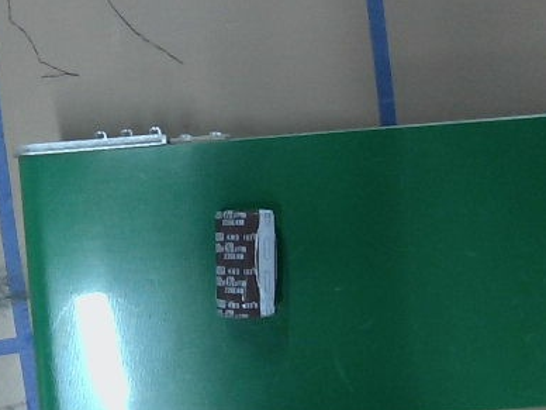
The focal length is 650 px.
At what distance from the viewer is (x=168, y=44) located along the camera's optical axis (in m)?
0.406

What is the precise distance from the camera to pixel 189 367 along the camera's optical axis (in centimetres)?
33.8

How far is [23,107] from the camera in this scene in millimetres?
399

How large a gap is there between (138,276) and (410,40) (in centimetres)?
22.2

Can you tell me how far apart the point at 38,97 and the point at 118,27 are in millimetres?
66

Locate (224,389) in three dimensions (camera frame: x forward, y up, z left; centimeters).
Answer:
(33.9, -9.8, 2.6)

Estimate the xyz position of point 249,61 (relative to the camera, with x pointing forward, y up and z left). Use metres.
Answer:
(0.409, 0.089, 0.015)

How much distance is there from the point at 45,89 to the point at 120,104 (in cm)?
4.8

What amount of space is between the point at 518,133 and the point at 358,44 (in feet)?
0.374

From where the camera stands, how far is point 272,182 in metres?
0.343

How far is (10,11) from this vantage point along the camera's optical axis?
15.73 inches

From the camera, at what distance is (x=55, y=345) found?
1.091 feet

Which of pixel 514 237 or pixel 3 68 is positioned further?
pixel 3 68

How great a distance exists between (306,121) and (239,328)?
141 mm

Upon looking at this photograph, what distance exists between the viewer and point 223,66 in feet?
1.339

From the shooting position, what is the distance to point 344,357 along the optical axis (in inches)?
13.58

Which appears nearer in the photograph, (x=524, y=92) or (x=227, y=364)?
(x=227, y=364)

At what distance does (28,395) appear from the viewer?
397mm

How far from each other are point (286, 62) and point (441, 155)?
0.117 meters

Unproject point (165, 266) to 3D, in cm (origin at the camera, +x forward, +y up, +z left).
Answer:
(33.9, -3.3, 5.7)

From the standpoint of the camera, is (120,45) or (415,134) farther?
(120,45)
